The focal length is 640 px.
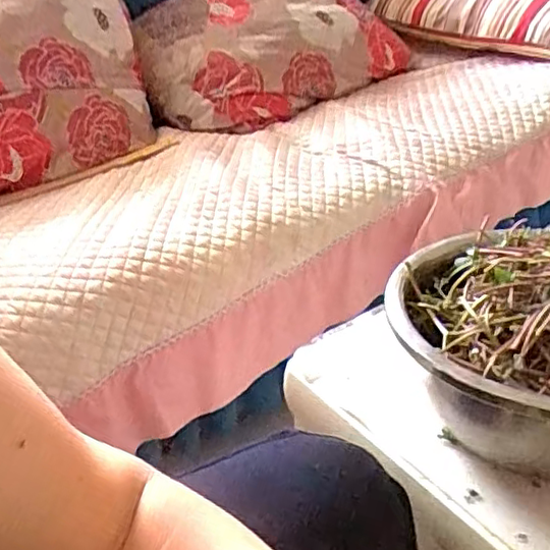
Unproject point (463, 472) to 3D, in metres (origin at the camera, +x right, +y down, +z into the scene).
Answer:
(0.141, 0.147, 0.482)

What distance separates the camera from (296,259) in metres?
1.006

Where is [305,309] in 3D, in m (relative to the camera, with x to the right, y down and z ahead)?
(0.048, 0.055, 1.033)

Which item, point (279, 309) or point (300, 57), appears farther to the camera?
point (300, 57)

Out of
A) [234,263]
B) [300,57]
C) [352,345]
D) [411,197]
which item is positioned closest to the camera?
[352,345]

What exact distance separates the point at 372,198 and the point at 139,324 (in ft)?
1.522

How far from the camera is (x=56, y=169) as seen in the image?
1217 millimetres

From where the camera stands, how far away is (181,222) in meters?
1.003

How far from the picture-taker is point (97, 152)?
125.2 centimetres

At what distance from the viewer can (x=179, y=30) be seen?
146.0 cm

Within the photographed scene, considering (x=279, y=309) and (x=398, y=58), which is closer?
(x=279, y=309)

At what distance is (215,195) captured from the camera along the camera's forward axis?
106.2 centimetres

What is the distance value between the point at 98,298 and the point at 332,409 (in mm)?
439

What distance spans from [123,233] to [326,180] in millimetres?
362

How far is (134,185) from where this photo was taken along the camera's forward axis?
115.9 centimetres

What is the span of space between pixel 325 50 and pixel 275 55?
12.6cm

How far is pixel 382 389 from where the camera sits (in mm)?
567

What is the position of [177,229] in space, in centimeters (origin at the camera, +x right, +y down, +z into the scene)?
(-15.0, -7.0, 98.0)

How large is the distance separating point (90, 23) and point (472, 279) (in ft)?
3.521

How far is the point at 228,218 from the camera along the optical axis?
1008 mm

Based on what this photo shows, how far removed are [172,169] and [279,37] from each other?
1.525 feet

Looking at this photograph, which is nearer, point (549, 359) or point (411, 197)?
point (549, 359)

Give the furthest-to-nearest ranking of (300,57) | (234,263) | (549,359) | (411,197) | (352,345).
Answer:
1. (300,57)
2. (411,197)
3. (234,263)
4. (352,345)
5. (549,359)
